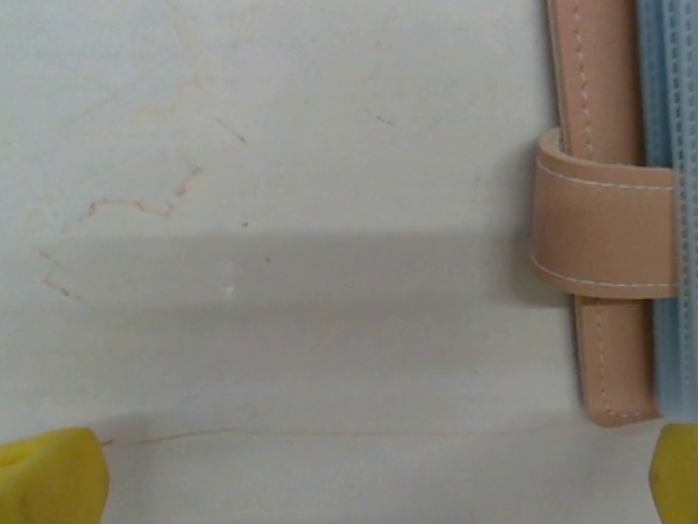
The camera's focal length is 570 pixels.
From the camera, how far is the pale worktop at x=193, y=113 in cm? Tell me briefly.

Roughly 9.4 cm from the viewpoint.

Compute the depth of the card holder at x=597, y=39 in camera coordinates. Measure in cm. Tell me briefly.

The depth is 8.3 cm.

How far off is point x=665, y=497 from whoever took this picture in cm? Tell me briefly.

Looks like 9.1 cm.

